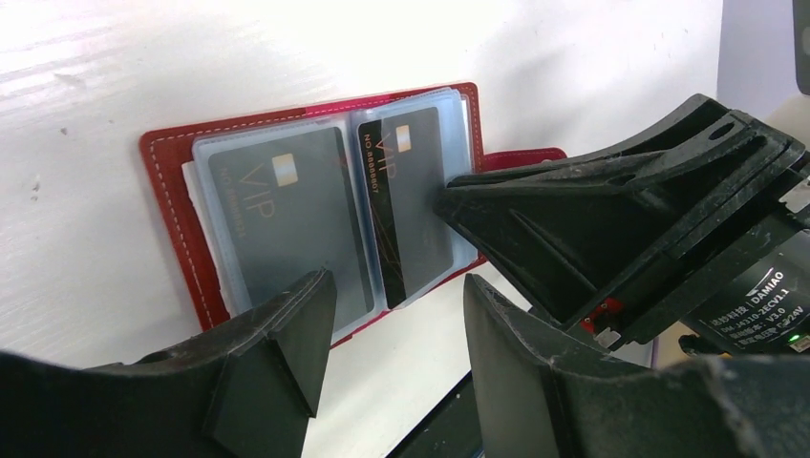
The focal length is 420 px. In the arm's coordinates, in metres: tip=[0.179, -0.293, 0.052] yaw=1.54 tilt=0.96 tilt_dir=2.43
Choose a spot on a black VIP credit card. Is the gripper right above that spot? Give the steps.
Black VIP credit card: at (282, 183)
Where the gripper would land: (343, 259)
Gap right in the image ≈ -0.024 m
Gap up in the image ≈ 0.034 m
Image right, in the arm's axes = (cos(yaw), sin(yaw)) = (cos(1.54), sin(1.54)) = (0.031, 1.000)
Image up, in the arm's axes = (-sin(yaw), cos(yaw)) = (-1.000, 0.031)
Move = gap right · image right + gap up · image up = -0.024 · (0.031, 1.000) + 0.034 · (-1.000, 0.031) = (-0.035, -0.023) m
Target = tip + move = (0.179, -0.293) + (-0.035, -0.023) = (0.144, -0.316) m
Distance to move = √((-0.035)² + (-0.023)²) = 0.042 m
Lined up (within 0.02 m)? 0.042 ≥ 0.02, so no
